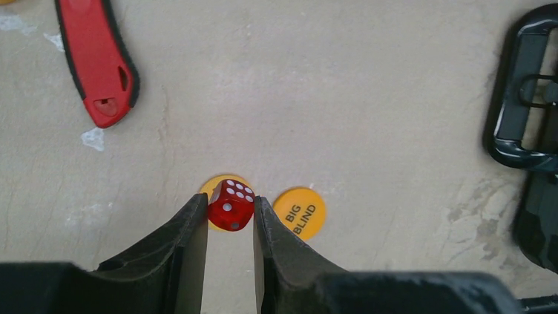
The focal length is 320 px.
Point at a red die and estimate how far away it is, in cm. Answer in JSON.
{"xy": [231, 204], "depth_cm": 12.8}
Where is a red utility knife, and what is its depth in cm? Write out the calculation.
Location: (102, 68)
Edges: (65, 52), (120, 34)
Size in the image = √((120 - 65)² + (52 - 34)²) = 58 px
Physical size ≈ 3.5 cm
Depth = focal length × physical size / size in the image = 320 × 3.5 / 58 = 19.3 cm
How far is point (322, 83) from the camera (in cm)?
25.5
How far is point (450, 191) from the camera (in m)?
0.302
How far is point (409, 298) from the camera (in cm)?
3.1
